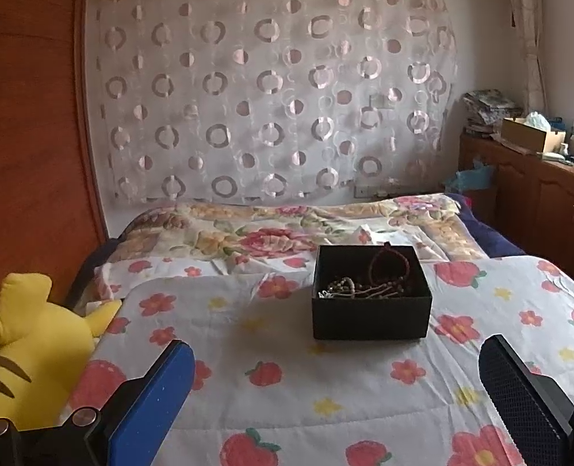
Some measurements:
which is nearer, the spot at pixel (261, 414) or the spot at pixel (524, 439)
the spot at pixel (524, 439)
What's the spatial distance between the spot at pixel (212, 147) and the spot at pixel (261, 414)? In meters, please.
1.974 metres
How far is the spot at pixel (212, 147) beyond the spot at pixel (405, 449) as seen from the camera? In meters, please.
1.854 metres
